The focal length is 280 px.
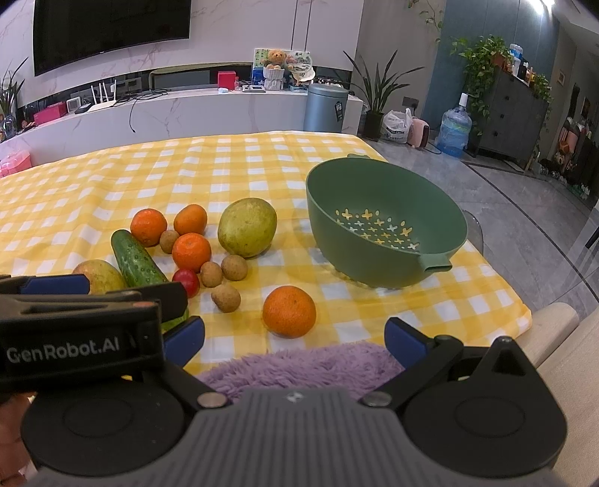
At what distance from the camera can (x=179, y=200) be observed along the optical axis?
0.388 metres

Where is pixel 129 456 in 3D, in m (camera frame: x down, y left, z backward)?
(0.037, 0.030, -0.034)

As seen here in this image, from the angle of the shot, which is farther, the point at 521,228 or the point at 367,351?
the point at 521,228

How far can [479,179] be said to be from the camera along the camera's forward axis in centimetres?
174.4

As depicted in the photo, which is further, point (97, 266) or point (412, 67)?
point (412, 67)

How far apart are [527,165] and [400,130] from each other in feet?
6.608

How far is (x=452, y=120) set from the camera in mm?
1850

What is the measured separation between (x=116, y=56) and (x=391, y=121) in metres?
2.015

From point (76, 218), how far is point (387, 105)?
228.8cm

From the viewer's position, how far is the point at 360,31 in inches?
60.27

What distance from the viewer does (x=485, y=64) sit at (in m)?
1.603

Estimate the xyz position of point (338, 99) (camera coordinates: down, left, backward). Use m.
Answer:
(-0.881, -0.249, -1.438)

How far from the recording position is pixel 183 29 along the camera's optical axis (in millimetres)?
1210

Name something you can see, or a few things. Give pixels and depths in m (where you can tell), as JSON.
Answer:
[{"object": "purple fluffy cloth", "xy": [300, 365]}, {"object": "empty green colander bowl", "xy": [386, 225], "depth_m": 0.388}, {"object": "green-yellow pear", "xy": [247, 227], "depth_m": 0.278}, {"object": "cream chair", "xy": [554, 326]}]

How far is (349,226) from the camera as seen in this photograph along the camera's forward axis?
378mm

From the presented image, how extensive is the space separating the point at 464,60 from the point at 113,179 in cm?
274.0

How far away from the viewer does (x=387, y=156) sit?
175.3cm

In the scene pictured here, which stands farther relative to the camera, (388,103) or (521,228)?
(388,103)
